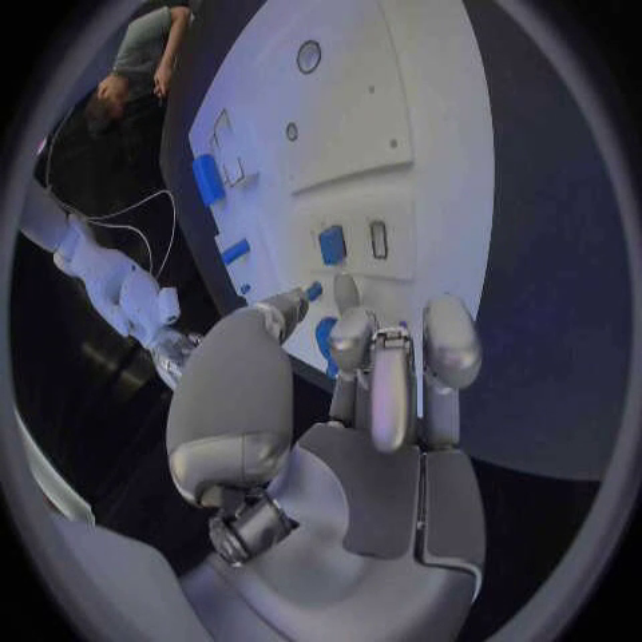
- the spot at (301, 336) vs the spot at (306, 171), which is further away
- The spot at (301, 336)
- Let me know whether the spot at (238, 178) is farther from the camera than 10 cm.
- Yes
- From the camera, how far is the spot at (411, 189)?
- 9.8 cm
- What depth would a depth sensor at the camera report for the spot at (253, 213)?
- 20.1 cm
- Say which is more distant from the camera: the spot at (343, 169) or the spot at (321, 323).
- The spot at (321, 323)
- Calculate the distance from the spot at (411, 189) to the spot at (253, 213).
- 18.2 cm
